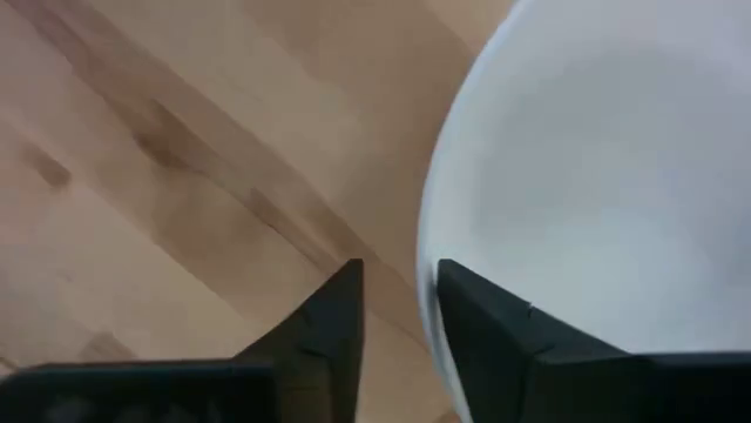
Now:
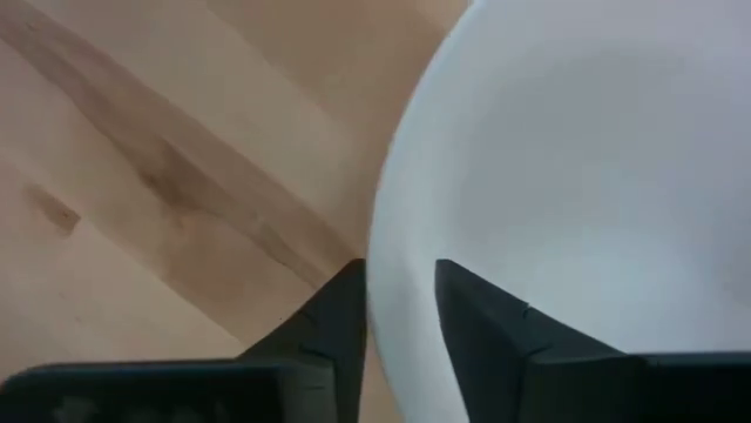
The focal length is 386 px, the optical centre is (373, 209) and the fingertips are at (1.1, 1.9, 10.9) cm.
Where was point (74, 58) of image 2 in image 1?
[76, 23]
